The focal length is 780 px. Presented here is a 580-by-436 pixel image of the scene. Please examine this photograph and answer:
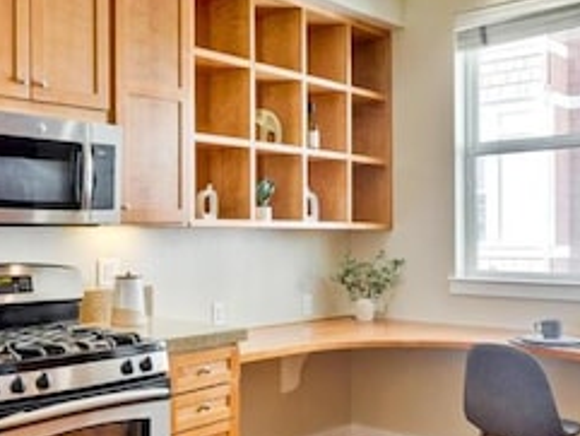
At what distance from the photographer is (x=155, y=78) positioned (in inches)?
128

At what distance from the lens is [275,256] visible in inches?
172

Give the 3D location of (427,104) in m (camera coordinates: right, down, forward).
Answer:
(0.78, -0.65, 4.64)

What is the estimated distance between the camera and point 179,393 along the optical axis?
2.96 m

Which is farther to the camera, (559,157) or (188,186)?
(559,157)

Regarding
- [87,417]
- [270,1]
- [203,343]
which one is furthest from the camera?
[270,1]

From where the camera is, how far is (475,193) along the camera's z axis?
4.53 m

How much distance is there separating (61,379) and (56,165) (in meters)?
0.81

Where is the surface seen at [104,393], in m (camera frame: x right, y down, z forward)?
(-0.63, 0.60, 2.59)

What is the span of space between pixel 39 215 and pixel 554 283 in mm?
2685

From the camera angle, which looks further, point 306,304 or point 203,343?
point 306,304

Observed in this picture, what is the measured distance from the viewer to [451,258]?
4.54 metres

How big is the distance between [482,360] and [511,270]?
1110 mm

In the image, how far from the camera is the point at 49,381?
2.43 meters

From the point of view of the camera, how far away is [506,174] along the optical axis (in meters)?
4.44

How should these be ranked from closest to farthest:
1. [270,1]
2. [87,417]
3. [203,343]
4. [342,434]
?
[87,417] → [203,343] → [270,1] → [342,434]

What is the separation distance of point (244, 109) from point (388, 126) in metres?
1.23

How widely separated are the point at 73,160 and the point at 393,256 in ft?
7.94

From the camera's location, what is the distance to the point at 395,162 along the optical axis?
15.6 feet

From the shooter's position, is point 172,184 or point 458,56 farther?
point 458,56

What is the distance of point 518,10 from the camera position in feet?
14.2

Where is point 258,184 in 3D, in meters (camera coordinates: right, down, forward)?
(-0.17, -0.17, 4.07)

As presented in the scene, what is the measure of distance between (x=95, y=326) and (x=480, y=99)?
258 cm
